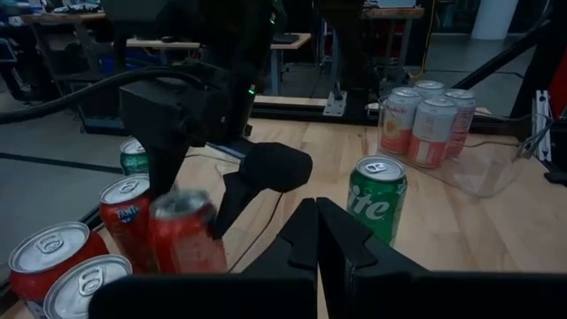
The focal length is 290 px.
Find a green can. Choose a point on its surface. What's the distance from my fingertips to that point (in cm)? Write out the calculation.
Where the fingertips would meet: at (311, 212), depth ≈ 11.0 cm
Green can: at (378, 181), depth ≈ 31.1 cm
Forward = object depth - fingertip depth = 31.1 - 11.0 = 20.1 cm
Right of the fingertips ≈ 9.1 cm
Down from the fingertips ≈ 0.1 cm
Straight-line distance = √(forward² + right² + down²) = √(20.1² + 9.1² + 0.1²) = 22.1 cm
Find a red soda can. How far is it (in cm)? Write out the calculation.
Location: (190, 253)
Opposite edges: (150, 240), (209, 230)
Apparent size = √((209 - 150)² + (240 - 230)²) = 60 px
Real size ≈ 5.1 cm
Distance = focal length × real size / apparent size = 290 × 5.1 / 60 = 24.6 cm
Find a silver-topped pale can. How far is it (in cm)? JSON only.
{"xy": [99, 270], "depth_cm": 21.1}
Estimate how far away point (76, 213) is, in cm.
182.1
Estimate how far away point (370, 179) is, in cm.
31.4
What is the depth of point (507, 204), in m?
0.45
